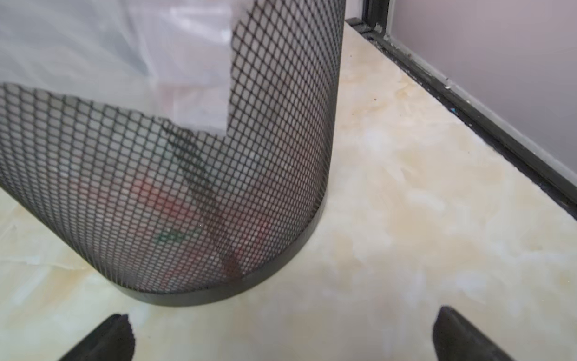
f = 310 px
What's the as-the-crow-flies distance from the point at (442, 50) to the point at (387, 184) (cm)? ~25.7 cm
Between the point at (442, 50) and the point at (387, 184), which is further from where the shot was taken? the point at (442, 50)
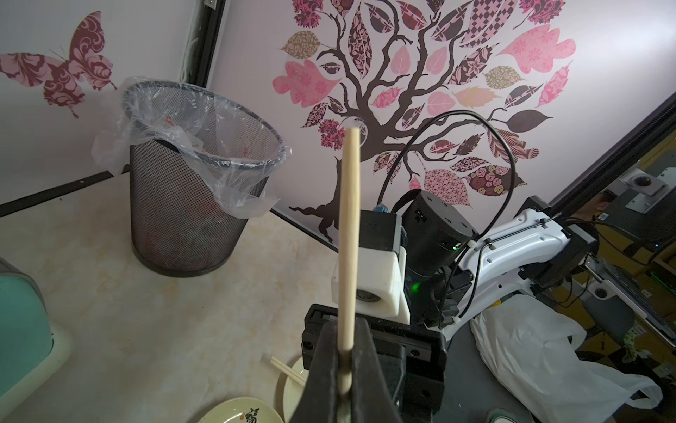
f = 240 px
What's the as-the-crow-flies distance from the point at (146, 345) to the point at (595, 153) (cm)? ~101.6 cm
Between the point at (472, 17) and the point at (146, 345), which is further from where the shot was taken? the point at (472, 17)
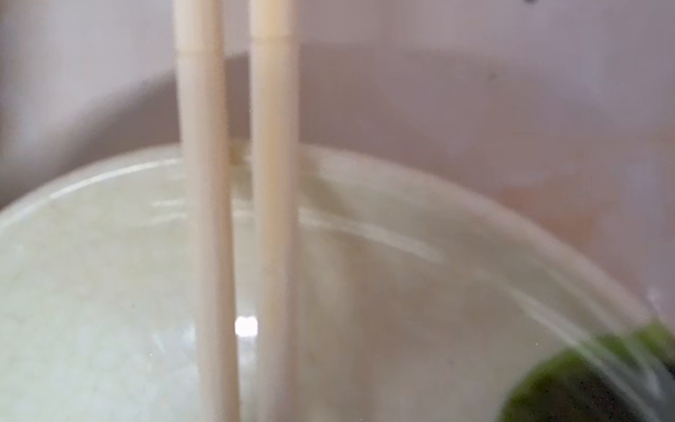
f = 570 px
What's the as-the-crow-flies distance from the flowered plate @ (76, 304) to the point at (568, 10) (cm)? ~8.4 cm
